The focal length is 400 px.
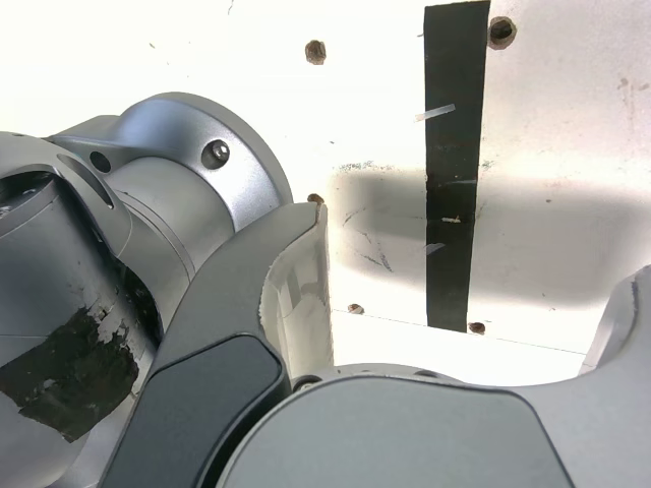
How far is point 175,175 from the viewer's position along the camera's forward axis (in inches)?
6.91

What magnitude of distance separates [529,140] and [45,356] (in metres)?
0.17

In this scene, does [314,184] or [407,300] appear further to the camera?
[407,300]

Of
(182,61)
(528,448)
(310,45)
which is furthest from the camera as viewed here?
(182,61)

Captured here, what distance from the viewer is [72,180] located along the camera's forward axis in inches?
4.58

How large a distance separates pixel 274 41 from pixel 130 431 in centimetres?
14.4

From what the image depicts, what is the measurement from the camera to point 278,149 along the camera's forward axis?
0.18 m

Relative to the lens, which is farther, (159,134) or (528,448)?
(159,134)

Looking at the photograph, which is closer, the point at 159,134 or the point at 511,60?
the point at 511,60

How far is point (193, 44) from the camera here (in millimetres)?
168

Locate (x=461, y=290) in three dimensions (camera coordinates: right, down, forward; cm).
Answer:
(6.8, 2.2, 19.3)

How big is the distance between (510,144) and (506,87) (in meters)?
0.02

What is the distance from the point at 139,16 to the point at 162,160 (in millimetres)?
61

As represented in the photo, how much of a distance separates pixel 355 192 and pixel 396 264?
4.3 centimetres

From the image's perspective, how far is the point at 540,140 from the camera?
141 millimetres

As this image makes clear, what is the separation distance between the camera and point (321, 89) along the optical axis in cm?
15.9

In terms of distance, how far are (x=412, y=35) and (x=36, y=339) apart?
0.15 meters

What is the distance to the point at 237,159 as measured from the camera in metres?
0.18

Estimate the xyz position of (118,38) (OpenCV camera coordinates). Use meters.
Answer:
(-0.093, -0.094, 0.179)

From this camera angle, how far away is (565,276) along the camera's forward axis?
16.8 cm

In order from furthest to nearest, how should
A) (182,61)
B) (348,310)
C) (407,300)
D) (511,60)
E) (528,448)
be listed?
(348,310) → (407,300) → (182,61) → (511,60) → (528,448)

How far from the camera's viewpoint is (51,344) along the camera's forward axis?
114mm

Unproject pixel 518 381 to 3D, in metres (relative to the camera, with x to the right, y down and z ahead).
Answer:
(0.107, 0.075, 0.216)
